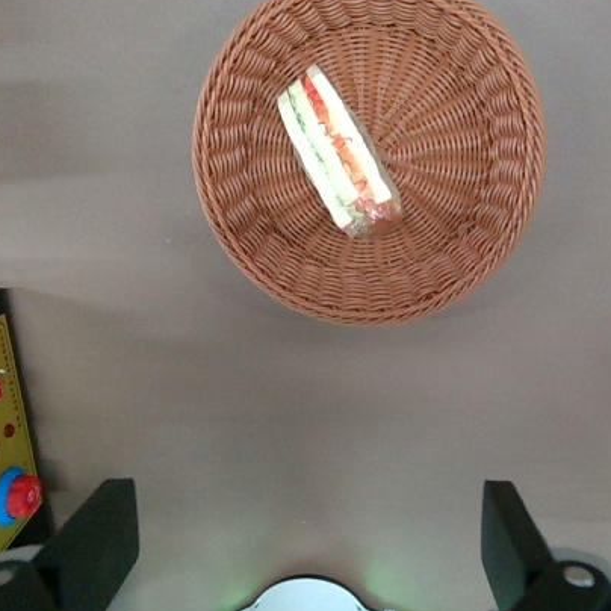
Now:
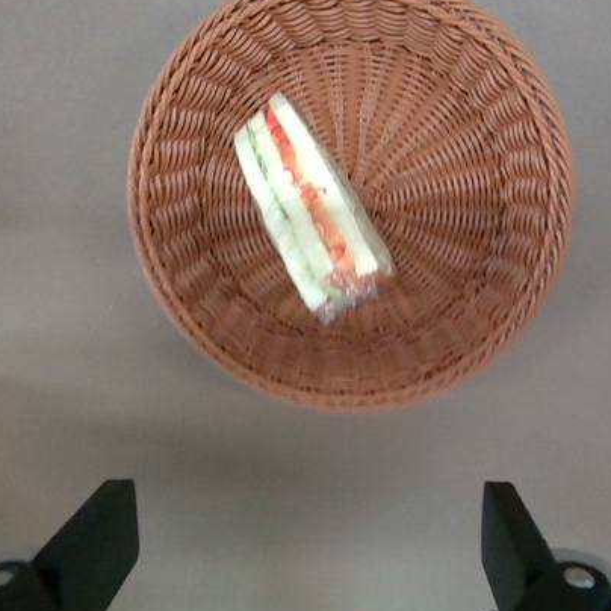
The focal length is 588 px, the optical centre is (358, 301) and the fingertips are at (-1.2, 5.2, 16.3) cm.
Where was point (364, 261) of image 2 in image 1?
[381, 193]
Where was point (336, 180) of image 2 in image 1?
[359, 133]
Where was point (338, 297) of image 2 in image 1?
[361, 218]
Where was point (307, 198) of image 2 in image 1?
[337, 145]
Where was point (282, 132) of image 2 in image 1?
[316, 95]
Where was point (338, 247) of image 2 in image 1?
[361, 181]
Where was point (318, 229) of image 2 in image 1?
[345, 168]
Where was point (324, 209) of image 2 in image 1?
[350, 153]
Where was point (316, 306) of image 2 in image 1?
[344, 225]
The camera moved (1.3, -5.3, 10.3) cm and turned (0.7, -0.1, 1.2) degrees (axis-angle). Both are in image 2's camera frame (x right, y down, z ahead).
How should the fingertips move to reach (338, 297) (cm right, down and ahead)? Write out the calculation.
In image 1: (361, 218)
Lens distortion: small
With the camera's turn undone = (361, 218) rotated by (-0.7, 0.1, -1.2) degrees = (360, 225)
Shift in y = 225 - 297 = -72 px
Pixels from centre = 225 - 301 = -76 px
Depth = (focal length * move down - pixels from centre * move ahead) / shift = (588 * (-5.3) - (-76) * 10.3) / (-72) = (-3116.4 - (-782.8)) / (-72) = -2333.6 / (-72) = 32.4 cm
Right of the camera = (x - centre x) * depth / focal length = (338 - 358) * 32.4 / 588 = -1.1 cm
Down from the camera = (y - centre y) * depth / focal length = (297 - 301) * 32.4 / 588 = -0.2 cm
Offset = (right, down, depth) - fingertips = (-1.1, -0.2, 32.4) - (-1.2, 5.2, 16.3) = (0.1, -5.4, 16.1) cm
Would closing now pinch that exact spot? no
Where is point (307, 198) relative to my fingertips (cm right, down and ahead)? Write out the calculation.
In image 1: (337, 145)
Lens distortion: small
With the camera's turn undone = (337, 145) rotated by (-0.7, 0.1, -1.2) degrees = (335, 153)
Shift in y = 153 - 198 = -45 px
Pixels from centre = 153 - 301 = -148 px
Depth = (focal length * move down - pixels from centre * move ahead) / shift = (588 * (-5.3) - (-148) * 10.3) / (-45) = (-3116.4 - (-1524.4)) / (-45) = -1592 / (-45) = 35.4 cm
Right of the camera = (x - centre x) * depth / focal length = (307 - 358) * 35.4 / 588 = -3.1 cm
Down from the camera = (y - centre y) * depth / focal length = (198 - 301) * 35.4 / 588 = -6.2 cm
Offset = (right, down, depth) - fingertips = (-3.1, -6.2, 35.4) - (-1.2, 5.2, 16.3) = (-1.9, -11.4, 19.1) cm
Would closing now pinch that exact spot? no
